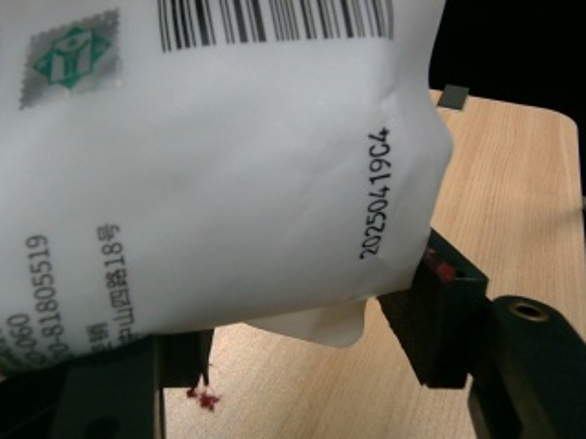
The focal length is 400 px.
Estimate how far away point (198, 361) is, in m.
0.07
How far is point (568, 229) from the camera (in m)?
0.23
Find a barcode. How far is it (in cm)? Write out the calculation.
Pixel: (202, 22)
Edge pixels: (160, 25), (392, 25)
Size in the image = 392 - 160 = 232 px
Physical size ~ 3.4 cm
Distance = focal length * physical size / size in the image = 400 * 3.4 / 232 = 5.9 cm
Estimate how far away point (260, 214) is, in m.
0.06
